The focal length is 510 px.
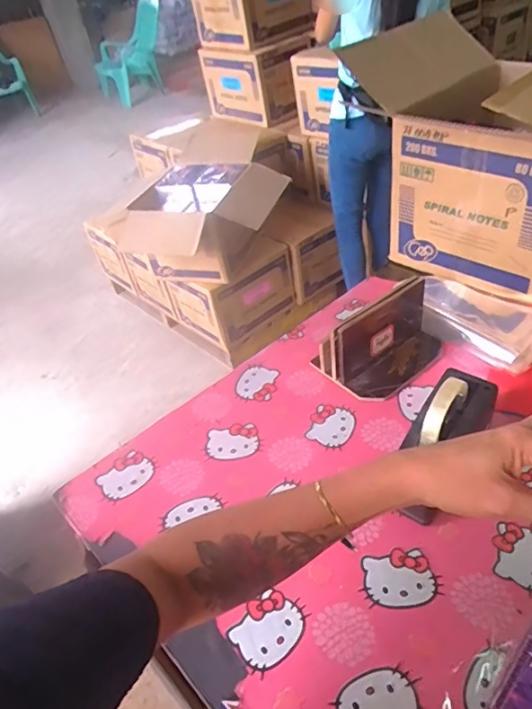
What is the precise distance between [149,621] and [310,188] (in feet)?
8.339

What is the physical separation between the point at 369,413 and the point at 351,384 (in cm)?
7.1

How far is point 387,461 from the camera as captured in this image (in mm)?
360

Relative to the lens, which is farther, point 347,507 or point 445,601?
point 445,601

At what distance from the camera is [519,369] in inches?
31.95

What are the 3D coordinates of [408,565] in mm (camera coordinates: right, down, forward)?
(174, 257, 592)

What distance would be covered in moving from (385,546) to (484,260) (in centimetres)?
62.0

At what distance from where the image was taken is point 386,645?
528 mm

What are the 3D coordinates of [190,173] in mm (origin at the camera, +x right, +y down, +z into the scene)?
(-309, -757, 2212)

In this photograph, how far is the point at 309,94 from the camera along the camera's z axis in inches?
94.75

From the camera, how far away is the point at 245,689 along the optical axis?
1.703ft

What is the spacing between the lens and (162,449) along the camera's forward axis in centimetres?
79.9

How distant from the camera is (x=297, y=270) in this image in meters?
2.358

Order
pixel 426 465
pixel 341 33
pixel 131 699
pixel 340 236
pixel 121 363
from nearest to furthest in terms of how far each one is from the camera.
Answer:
pixel 426 465 < pixel 131 699 < pixel 341 33 < pixel 340 236 < pixel 121 363

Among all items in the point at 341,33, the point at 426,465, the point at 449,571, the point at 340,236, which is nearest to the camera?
the point at 426,465

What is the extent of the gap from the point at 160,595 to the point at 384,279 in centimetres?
85.2

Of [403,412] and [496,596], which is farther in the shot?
[403,412]

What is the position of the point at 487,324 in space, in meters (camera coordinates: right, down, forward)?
(0.399, -0.052, 0.884)

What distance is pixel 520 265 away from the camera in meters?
0.913

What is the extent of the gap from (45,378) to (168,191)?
3.686ft

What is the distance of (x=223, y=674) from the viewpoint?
1.744ft

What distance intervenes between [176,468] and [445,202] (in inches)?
27.33
